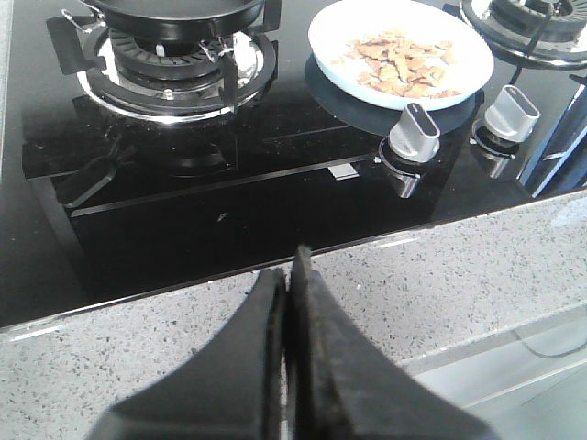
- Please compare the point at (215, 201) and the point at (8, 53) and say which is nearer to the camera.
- The point at (215, 201)
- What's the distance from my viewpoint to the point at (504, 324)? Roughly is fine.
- 12 inches
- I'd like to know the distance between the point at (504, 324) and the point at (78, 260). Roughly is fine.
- 11 inches
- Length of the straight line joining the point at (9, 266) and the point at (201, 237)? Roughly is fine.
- 5 inches
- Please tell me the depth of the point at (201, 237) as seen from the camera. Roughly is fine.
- 12 inches
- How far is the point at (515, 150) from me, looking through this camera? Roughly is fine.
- 16 inches
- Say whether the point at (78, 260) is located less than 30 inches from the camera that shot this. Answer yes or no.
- Yes
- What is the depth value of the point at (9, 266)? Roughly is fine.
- 11 inches
